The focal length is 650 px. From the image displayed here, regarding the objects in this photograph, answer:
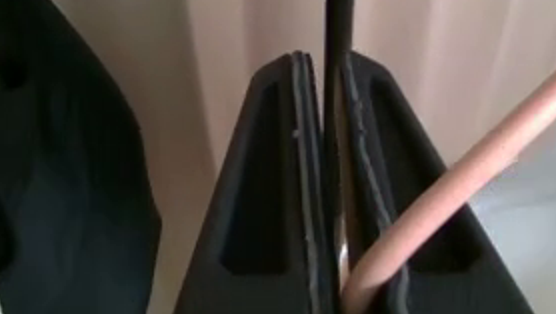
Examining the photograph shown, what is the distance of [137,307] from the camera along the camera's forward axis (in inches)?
24.29

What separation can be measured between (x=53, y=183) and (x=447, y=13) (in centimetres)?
67.8

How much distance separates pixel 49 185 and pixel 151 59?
274 millimetres

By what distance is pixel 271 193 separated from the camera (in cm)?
10.3

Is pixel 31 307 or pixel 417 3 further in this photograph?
pixel 417 3

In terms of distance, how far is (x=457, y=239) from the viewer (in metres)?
0.092

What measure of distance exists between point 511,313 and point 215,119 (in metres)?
0.732

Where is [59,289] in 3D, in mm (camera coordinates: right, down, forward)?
(-159, 96, 486)

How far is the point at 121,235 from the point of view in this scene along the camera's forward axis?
583mm

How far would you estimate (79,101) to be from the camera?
0.509 metres

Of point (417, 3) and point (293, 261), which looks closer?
point (293, 261)

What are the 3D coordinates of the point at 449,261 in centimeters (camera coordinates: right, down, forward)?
(2.4, 1.4, 9.2)

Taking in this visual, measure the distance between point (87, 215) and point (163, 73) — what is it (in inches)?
9.17

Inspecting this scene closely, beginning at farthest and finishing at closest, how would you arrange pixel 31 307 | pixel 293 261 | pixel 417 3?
pixel 417 3 → pixel 31 307 → pixel 293 261

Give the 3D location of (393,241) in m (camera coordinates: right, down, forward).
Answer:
(0.015, 0.011, 0.085)

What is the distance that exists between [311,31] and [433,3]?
0.205 meters

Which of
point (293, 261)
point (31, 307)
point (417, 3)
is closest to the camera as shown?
point (293, 261)

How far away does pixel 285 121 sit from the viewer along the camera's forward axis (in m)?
0.114

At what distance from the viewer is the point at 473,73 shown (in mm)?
1121

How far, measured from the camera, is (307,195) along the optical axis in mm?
100

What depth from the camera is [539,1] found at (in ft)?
3.534

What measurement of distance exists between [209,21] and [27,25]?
0.267 meters
